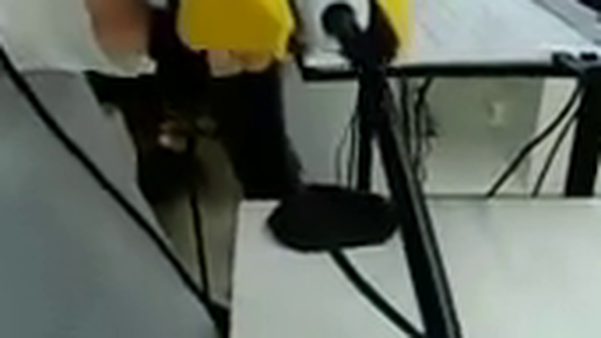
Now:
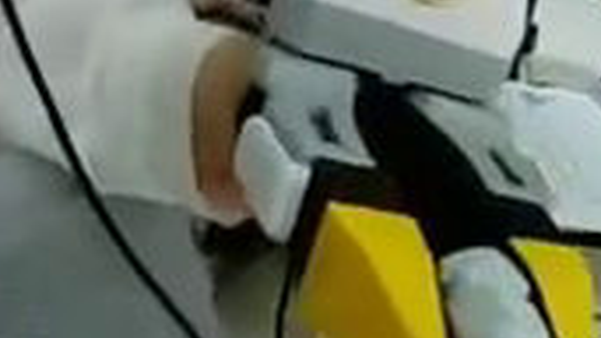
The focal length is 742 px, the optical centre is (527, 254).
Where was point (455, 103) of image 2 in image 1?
out of view
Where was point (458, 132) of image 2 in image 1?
out of view
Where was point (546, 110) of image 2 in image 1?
out of view
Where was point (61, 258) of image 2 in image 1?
out of view
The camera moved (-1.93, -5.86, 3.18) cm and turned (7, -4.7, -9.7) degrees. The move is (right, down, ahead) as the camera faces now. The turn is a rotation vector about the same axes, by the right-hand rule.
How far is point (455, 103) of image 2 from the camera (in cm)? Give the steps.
In image 1: out of view, so can't triangulate
Estimated depth ≈ 22.8 cm
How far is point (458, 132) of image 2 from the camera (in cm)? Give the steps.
In image 1: out of view, so can't triangulate
Estimated depth ≈ 21.1 cm
